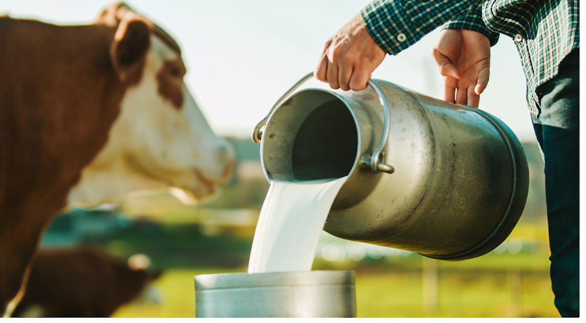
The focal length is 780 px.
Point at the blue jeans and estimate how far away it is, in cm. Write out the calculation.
Location: (561, 180)
Opposite edges: (561, 62), (566, 316)
Apparent size = sqrt((566 - 561)**2 + (316 - 62)**2) = 254 px
Physical size ~ 37.6 cm
Distance from the camera = focal length * physical size / apparent size = 780 * 37.6 / 254 = 115.5 cm
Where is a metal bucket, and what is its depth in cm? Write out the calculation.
Location: (400, 165)
Opposite edges: (261, 121), (522, 208)
Apparent size = sqrt((522 - 261)**2 + (208 - 121)**2) = 275 px
Physical size ~ 44.4 cm
Distance from the camera = focal length * physical size / apparent size = 780 * 44.4 / 275 = 125.9 cm
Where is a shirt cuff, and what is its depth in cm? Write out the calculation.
Location: (472, 26)
Opposite edges: (446, 22), (498, 34)
Apparent size = sqrt((498 - 446)**2 + (34 - 22)**2) = 53 px
Physical size ~ 10.3 cm
Distance from the camera = focal length * physical size / apparent size = 780 * 10.3 / 53 = 151.6 cm
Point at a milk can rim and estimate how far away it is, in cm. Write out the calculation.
Location: (275, 279)
Opposite edges: (195, 282), (354, 277)
Apparent size = sqrt((354 - 195)**2 + (282 - 277)**2) = 159 px
Physical size ~ 20.6 cm
Distance from the camera = focal length * physical size / apparent size = 780 * 20.6 / 159 = 101.1 cm
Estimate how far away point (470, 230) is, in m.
1.292
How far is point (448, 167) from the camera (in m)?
1.226
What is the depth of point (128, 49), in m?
2.157
